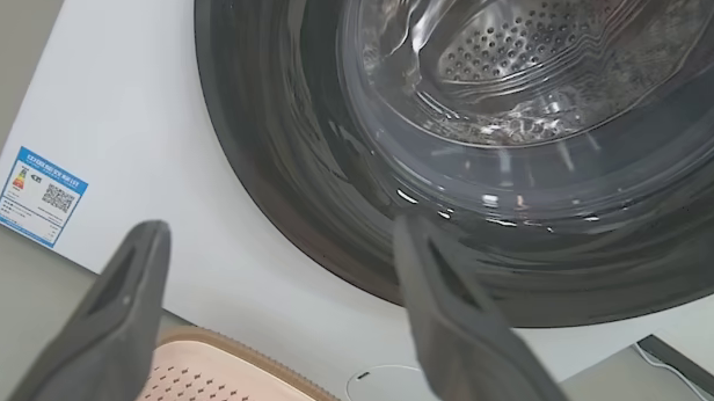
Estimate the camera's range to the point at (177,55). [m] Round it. 0.44 m
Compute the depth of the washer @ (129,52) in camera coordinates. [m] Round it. 0.44 m
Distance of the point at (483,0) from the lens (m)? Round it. 0.45 m
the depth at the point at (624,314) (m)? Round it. 0.53 m
